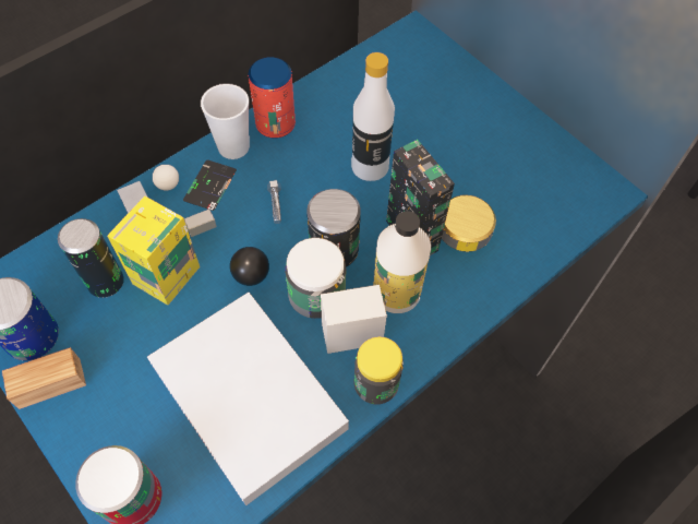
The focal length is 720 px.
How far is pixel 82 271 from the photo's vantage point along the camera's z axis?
0.97 meters

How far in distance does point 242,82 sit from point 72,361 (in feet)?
2.35

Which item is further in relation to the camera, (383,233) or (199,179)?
(199,179)

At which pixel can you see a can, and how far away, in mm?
[468,224], 1074 mm

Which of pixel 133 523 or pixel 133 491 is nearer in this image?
pixel 133 491

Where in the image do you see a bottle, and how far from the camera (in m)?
(373, 121), 1.032 m

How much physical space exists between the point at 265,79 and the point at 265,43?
358 mm

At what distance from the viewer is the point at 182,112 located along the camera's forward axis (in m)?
1.40

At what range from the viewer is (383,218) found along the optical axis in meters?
1.12

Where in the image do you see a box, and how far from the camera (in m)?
(420, 190), 0.949 m

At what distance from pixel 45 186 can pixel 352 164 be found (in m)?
0.56

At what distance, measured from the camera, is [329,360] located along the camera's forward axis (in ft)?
3.29

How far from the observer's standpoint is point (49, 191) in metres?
1.31

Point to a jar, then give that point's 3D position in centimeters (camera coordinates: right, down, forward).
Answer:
(313, 274), at (-4.7, 1.7, 95.9)

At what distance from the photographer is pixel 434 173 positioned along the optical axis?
94.7 cm

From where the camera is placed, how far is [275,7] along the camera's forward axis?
1365 millimetres

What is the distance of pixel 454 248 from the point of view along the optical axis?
1.09 meters

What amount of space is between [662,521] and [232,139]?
0.78 meters

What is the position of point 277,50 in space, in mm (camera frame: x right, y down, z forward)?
(-144, -425, 1457)

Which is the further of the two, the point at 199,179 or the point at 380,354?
the point at 199,179

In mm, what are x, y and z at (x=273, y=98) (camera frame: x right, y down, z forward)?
(-116, -250, 1109)
